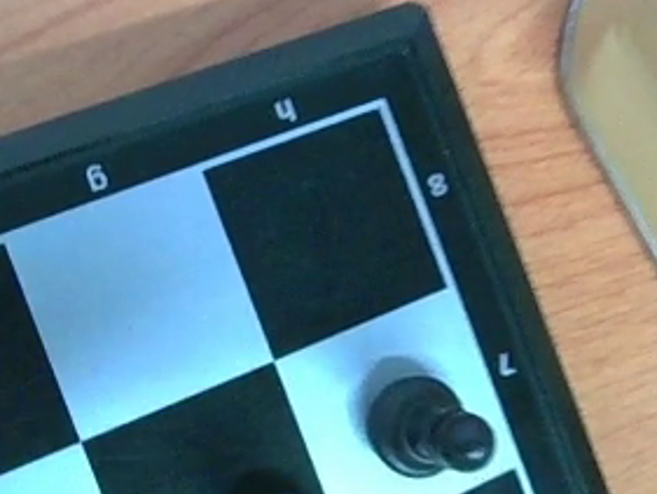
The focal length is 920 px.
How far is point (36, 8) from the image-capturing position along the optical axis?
0.152 metres

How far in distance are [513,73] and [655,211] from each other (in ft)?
0.120

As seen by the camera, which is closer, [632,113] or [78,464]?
[78,464]

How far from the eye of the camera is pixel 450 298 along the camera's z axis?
0.152 m

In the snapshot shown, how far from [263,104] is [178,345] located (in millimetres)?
40

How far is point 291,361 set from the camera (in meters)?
0.143

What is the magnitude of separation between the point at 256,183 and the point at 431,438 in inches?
1.84

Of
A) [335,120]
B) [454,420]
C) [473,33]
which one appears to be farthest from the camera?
[473,33]

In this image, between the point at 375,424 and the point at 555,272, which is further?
the point at 555,272

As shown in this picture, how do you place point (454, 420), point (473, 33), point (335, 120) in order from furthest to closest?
1. point (473, 33)
2. point (335, 120)
3. point (454, 420)

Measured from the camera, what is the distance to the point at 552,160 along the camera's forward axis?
0.177m

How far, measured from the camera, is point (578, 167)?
0.587ft

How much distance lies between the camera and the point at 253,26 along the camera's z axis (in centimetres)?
16.2

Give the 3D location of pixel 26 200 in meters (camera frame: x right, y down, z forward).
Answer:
(-0.045, -0.007, 0.133)

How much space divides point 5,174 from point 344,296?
55 millimetres

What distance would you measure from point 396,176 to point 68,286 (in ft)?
0.180

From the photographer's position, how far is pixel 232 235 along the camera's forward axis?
0.465 feet

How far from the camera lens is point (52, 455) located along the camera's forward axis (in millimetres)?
132

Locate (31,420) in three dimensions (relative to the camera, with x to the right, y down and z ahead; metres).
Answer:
(-0.043, 0.025, 0.131)

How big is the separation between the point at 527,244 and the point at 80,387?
0.285 ft

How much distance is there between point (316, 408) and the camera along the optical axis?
0.472 ft

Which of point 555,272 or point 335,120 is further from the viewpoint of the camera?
point 555,272

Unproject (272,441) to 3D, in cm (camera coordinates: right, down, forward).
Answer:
(-0.9, 3.0, 14.1)
